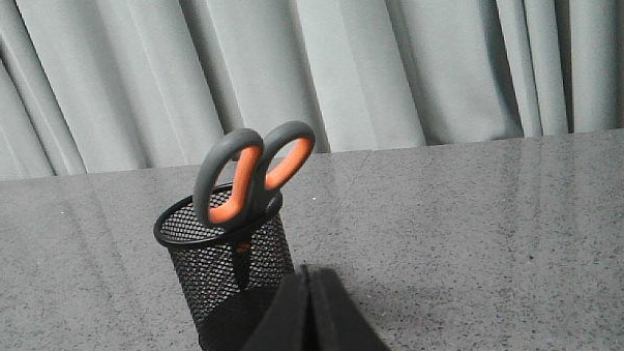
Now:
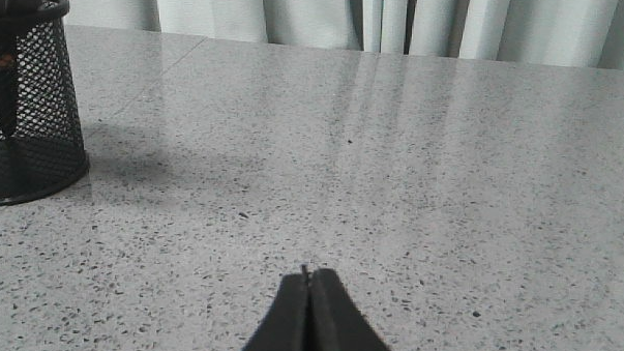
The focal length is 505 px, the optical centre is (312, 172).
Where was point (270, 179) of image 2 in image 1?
[461, 312]
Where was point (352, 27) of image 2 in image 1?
[507, 112]
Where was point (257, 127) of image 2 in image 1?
[436, 251]
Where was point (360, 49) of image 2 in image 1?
[520, 135]
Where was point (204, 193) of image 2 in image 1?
[405, 332]
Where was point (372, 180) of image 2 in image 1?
[562, 304]
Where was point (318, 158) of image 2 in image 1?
[502, 282]
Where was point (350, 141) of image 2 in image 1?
[531, 256]
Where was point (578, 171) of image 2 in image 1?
out of view
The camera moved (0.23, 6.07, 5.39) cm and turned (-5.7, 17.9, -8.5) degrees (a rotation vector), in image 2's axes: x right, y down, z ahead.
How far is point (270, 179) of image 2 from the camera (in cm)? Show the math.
Match in image 1: (461, 312)
Lens distortion: small
With the camera's turn undone = (461, 312) rotated by (5.7, -17.9, 8.5) degrees = (281, 263)
Parallax in y = 263 − 179 = 84 px
Pixels from centre = 263 − 172 = 91 px
Depth = (focal length × move down − pixels from centre × move ahead) ÷ parallax = (505 × 6.07 − 91 × 5.39) ÷ 84 = (3065.35 − 490.49) ÷ 84 = 2574.86 ÷ 84 = 30.7 cm
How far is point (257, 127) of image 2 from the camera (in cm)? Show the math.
Match in image 1: (436, 251)
Lens distortion: small
With the camera's turn undone = (436, 251) rotated by (5.7, -17.9, 8.5) degrees = (267, 204)
Parallax in y = 204 − 127 = 77 px
Pixels from centre = 204 − 172 = 32 px
Depth = (focal length × move down − pixels from centre × move ahead) ÷ parallax = (505 × 6.07 − 32 × 5.39) ÷ 77 = (3065.35 − 172.48) ÷ 77 = 2892.87 ÷ 77 = 37.6 cm
